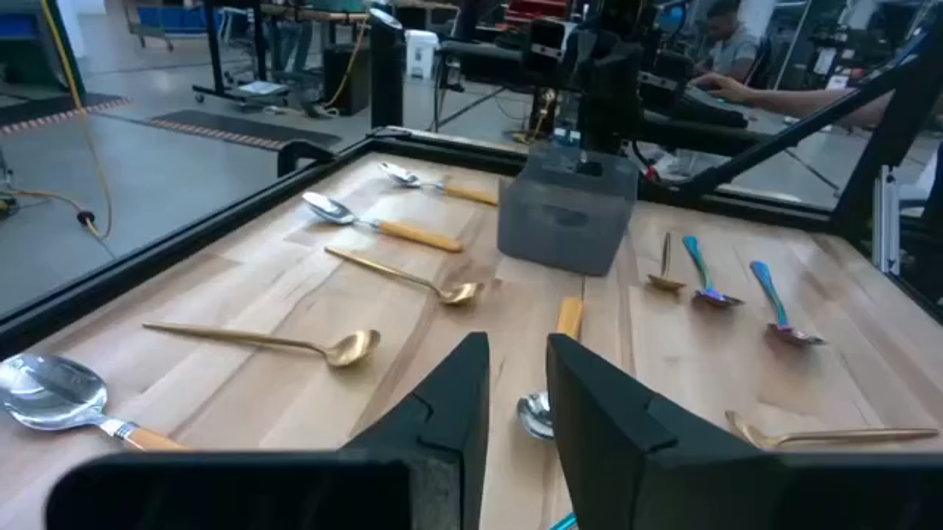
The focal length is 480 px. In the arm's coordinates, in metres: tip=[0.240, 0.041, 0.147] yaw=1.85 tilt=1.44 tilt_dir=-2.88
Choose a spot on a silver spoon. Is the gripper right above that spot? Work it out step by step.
Silver spoon: at (781, 329)
Going straight down, the gripper lands: below the image
Error right in the image ~ 0.279 m
Error up in the image ~ 0.259 m
Image right, in the arm's axes = (cos(yaw), sin(yaw)) = (cos(1.85), sin(1.85)) = (-0.276, 0.961)
Image up, in the arm's axes = (-sin(yaw), cos(yaw)) = (-0.961, -0.276)
Move = error right * image right + error up * image up = 0.279 * (-0.276, 0.961) + 0.259 * (-0.961, -0.276) = (-0.326, 0.197) m
Goal = tip + move = (0.240, 0.041) + (-0.326, 0.197) = (-0.086, 0.238) m
Distance to move = sqrt((-0.326)**2 + 0.197**2) = 0.381 m
Lined up (within 0.02 m)? 0.381 >= 0.02, so no
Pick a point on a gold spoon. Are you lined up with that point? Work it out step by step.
Gold spoon: at (355, 346)
Going straight down, the gripper lands: below the image
Error right in the image ~ -0.078 m
Error up in the image ~ 0.182 m
Image right, in the arm's axes = (cos(yaw), sin(yaw)) = (cos(1.85), sin(1.85)) = (-0.276, 0.961)
Image up, in the arm's axes = (-sin(yaw), cos(yaw)) = (-0.961, -0.276)
Move = error right * image right + error up * image up = -0.078 * (-0.276, 0.961) + 0.182 * (-0.961, -0.276) = (-0.153, -0.125) m
Goal = tip + move = (0.240, 0.041) + (-0.153, -0.125) = (0.087, -0.084) m
Distance to move = sqrt((-0.153)**2 + (-0.125)**2) = 0.198 m
Lined up (within 0.02 m)? 0.198 >= 0.02, so no
